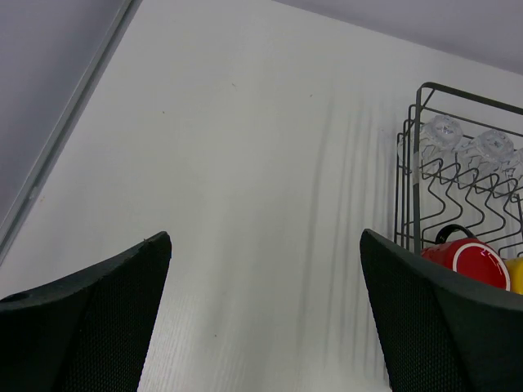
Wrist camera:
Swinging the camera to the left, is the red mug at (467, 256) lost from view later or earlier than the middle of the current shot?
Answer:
earlier
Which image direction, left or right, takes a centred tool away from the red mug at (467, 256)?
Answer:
left
